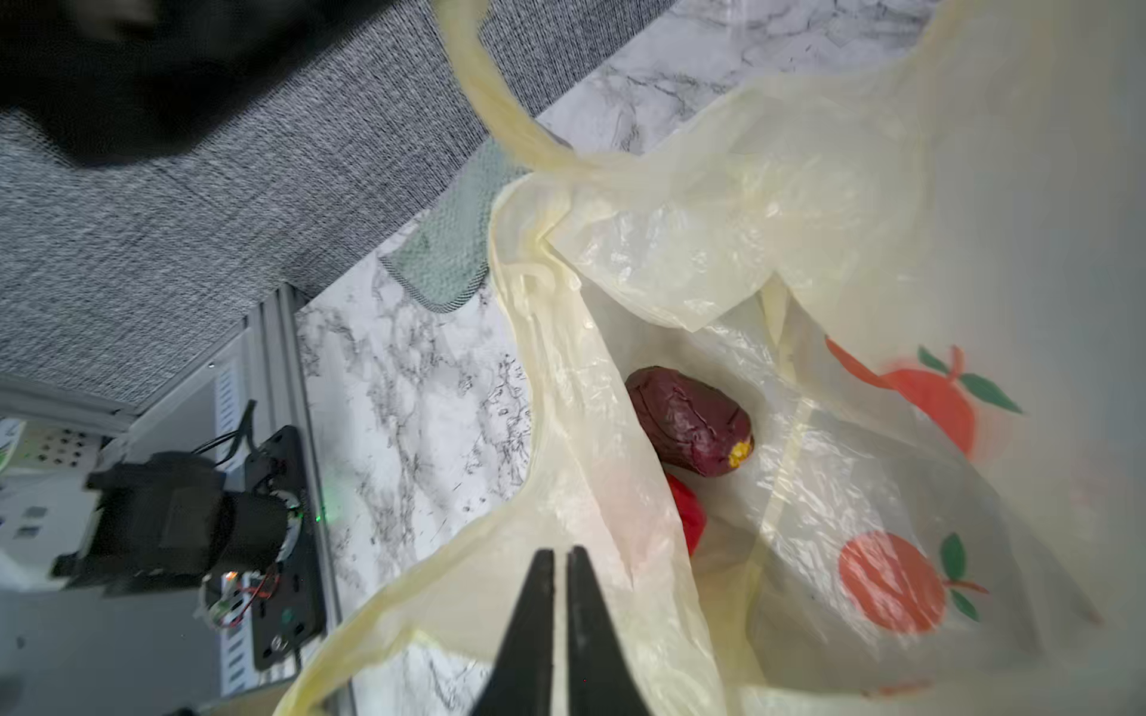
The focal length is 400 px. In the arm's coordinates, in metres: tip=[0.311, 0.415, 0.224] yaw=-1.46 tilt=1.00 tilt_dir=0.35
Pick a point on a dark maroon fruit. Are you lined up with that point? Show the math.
Dark maroon fruit: pixel (687, 428)
Spot straight below the gripper: (667, 584)
Gap right in the picture ≈ 0.028 m
Gap up in the picture ≈ 0.074 m
Picture right, in the arm's axes = (cos(yaw), sin(yaw)) = (cos(-1.46), sin(-1.46)) = (0.111, -0.994)
Picture up, in the arm's axes = (-sin(yaw), cos(yaw)) = (0.994, 0.111)
Move = gap right · picture right + gap up · picture up = 0.028 · (0.111, -0.994) + 0.074 · (0.994, 0.111) = (0.077, -0.020) m
Target = tip + move = (0.311, 0.415) + (0.077, -0.020) = (0.388, 0.395) m
Length of the move = √(0.077² + (-0.020)²) = 0.080 m
Lined up (within 0.02 m)? 0.080 ≥ 0.02, so no
